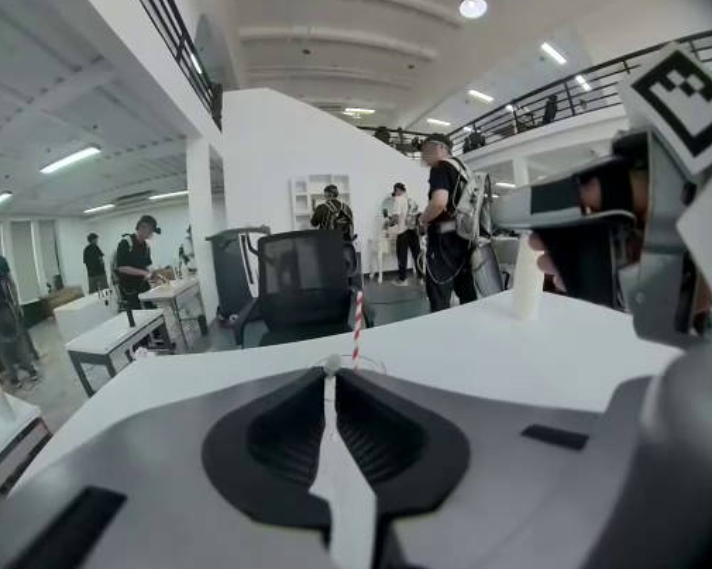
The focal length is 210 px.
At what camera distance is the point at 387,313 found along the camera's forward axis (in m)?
2.86

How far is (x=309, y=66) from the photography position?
457.8 cm

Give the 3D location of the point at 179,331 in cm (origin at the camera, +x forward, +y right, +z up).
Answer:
(204.0, -207.0, -62.1)

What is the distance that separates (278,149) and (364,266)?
2747 millimetres

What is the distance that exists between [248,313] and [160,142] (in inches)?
145.78

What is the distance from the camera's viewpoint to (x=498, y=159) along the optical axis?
435.2 cm

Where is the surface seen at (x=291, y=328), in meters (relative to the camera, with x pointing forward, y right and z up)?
(1.143, -0.355, -0.252)

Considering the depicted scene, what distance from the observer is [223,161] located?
2894 mm

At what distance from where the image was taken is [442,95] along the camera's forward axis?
5.50m

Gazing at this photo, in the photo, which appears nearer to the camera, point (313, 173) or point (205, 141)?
point (205, 141)

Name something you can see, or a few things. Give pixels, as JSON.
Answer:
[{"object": "straw", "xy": [357, 327]}]

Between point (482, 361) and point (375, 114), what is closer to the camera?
point (482, 361)

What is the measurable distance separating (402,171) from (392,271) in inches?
84.41

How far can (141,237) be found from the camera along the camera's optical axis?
1.67 m

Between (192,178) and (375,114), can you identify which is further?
(375,114)

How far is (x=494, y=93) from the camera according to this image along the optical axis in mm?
5360

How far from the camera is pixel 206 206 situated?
2327mm

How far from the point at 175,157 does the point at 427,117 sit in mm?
9070
